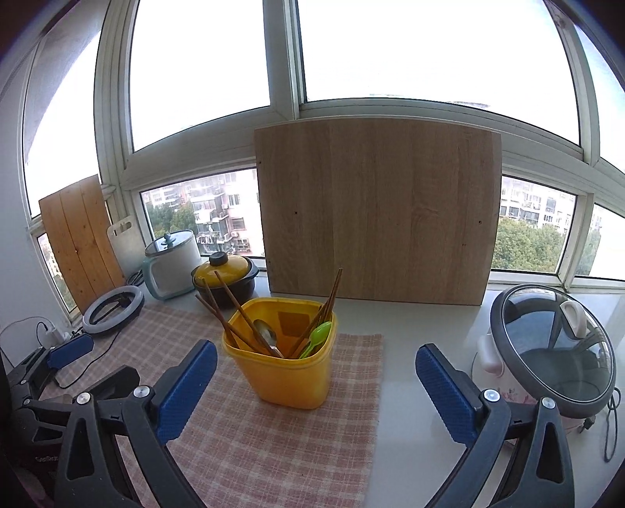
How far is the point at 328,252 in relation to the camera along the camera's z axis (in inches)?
21.49

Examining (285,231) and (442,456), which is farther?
(285,231)

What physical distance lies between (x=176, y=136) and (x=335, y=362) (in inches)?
28.89

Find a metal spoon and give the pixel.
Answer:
[268, 338]

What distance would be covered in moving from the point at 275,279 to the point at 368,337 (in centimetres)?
28.2

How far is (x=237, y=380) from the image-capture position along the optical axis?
386 millimetres

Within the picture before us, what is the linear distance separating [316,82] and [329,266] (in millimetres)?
469

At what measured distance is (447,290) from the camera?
1.658 feet

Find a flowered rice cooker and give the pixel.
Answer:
(547, 352)

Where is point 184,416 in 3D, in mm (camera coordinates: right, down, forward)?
(-52, 58, 73)

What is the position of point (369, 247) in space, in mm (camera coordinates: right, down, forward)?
(121, -52, 517)

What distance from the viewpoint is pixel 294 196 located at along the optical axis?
1.684 ft

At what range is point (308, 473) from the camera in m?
0.237

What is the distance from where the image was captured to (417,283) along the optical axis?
1.703 feet

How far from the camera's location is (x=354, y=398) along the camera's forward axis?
1.120ft

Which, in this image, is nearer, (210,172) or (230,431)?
(230,431)

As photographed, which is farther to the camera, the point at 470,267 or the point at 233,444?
the point at 470,267

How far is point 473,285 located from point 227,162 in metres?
0.685

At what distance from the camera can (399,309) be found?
0.526 m
